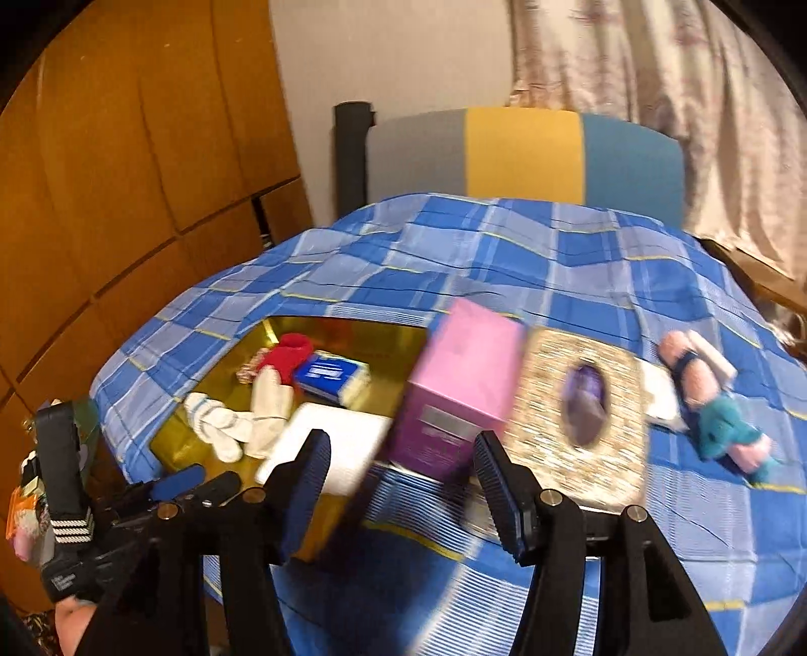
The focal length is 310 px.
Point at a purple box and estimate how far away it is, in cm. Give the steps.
Position in the image: (454, 394)
Endpoints: (412, 373), (509, 415)
Size in pixels = sqrt((509 - 412)^2 + (415 - 373)^2) = 106 px
Real size: about 6.5 cm
Distance from the camera = focal length * real size / size in pixels = 310 * 6.5 / 106 = 19.0 cm
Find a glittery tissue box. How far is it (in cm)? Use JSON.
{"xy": [580, 404], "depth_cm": 18.6}
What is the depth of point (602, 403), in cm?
18.4
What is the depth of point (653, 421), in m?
0.252
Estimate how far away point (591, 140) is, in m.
0.645
